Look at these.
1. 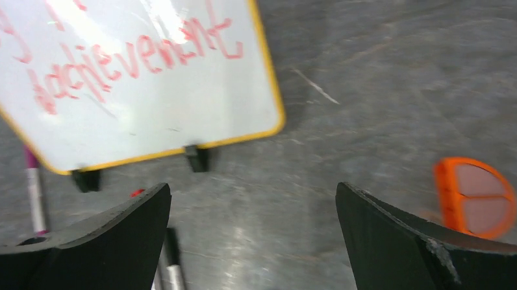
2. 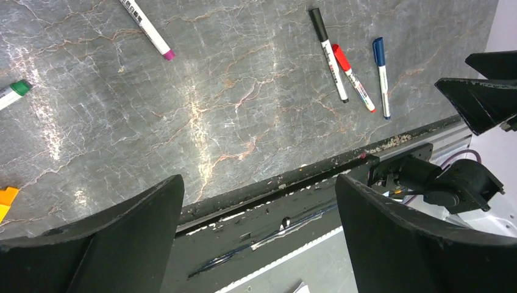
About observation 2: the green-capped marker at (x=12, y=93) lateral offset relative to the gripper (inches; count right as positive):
-7.3
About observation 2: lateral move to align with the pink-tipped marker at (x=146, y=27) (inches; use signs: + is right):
-3.9
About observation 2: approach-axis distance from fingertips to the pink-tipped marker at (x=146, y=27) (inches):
5.8
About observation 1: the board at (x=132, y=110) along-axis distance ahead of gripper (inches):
5.3
